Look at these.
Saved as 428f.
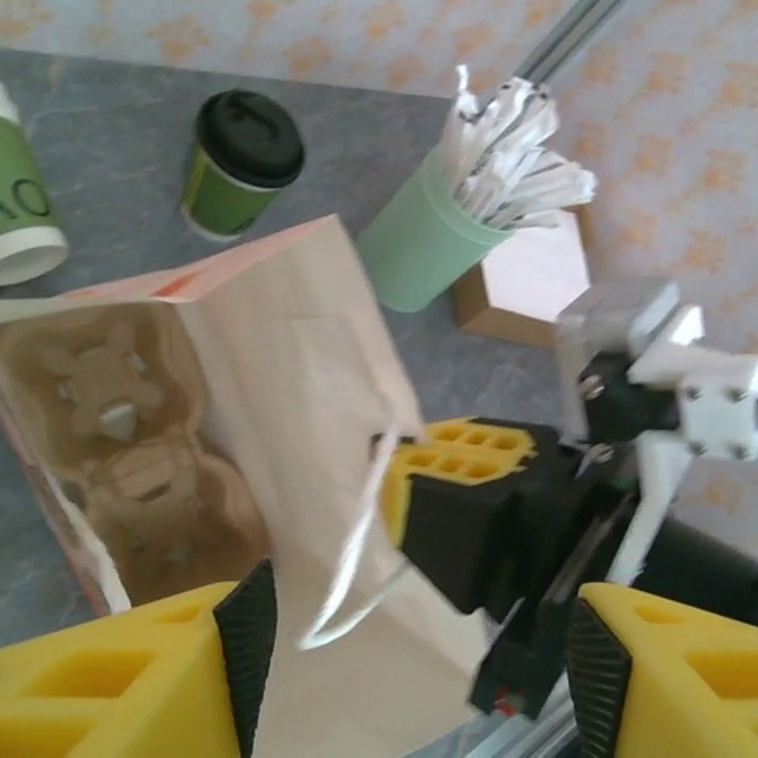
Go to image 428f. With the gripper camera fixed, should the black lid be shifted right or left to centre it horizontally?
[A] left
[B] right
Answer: B
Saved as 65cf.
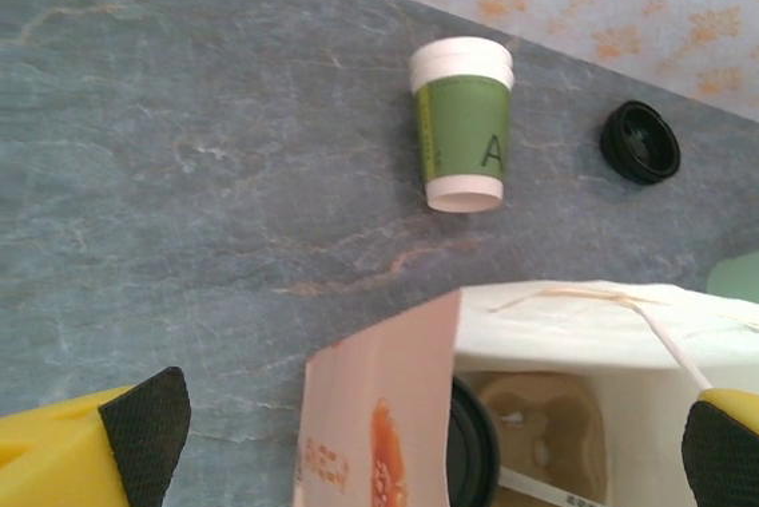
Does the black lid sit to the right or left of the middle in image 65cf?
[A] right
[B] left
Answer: A
